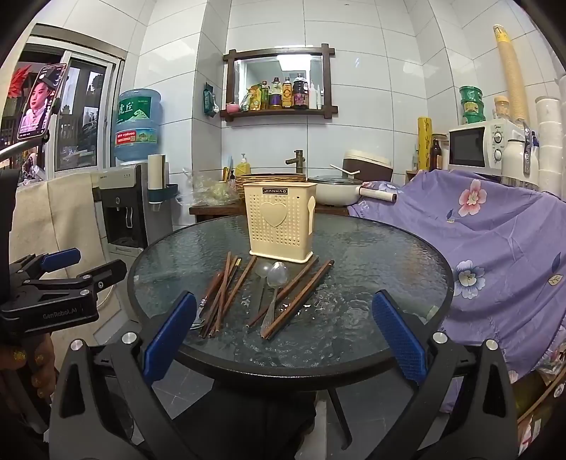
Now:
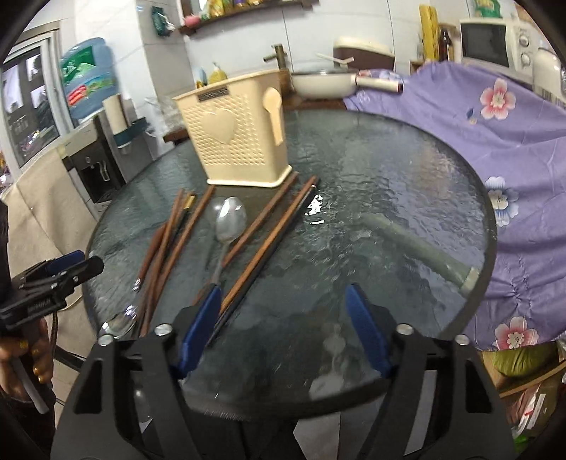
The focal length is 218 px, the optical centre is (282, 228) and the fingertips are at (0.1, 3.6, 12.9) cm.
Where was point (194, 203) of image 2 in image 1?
[242, 263]
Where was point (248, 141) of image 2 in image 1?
[291, 228]
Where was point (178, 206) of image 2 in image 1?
[230, 263]
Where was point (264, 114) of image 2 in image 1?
[307, 212]
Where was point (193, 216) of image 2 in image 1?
[245, 270]
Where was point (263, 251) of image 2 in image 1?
[301, 295]
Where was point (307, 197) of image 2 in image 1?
[326, 270]
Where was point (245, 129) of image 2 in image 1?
[291, 220]
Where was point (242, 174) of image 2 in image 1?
[279, 251]
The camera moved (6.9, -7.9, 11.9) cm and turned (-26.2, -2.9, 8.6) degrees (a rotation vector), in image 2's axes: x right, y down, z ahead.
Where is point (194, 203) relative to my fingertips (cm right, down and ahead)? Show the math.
In image 1: (242, 263)
Lens distortion: too large to triangulate
Depth by eye ≈ 31.6 cm
Right of the camera ≈ -13.7 cm
Down from the camera ≈ -3.8 cm
From the fingertips = (right, down, depth) - fingertips = (-13.7, -3.8, 31.6) - (0.1, 3.6, 12.9) = (-13.8, -7.4, 18.7) cm
Is that point where the fingertips would close? no
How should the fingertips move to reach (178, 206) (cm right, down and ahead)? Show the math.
In image 1: (230, 263)
Lens distortion: too large to triangulate
Depth by eye ≈ 29.7 cm
Right of the camera ≈ -15.6 cm
Down from the camera ≈ -3.2 cm
From the fingertips = (right, down, depth) - fingertips = (-15.6, -3.2, 29.7) - (0.1, 3.6, 12.9) = (-15.7, -6.8, 16.8) cm
Is that point where the fingertips would close? no
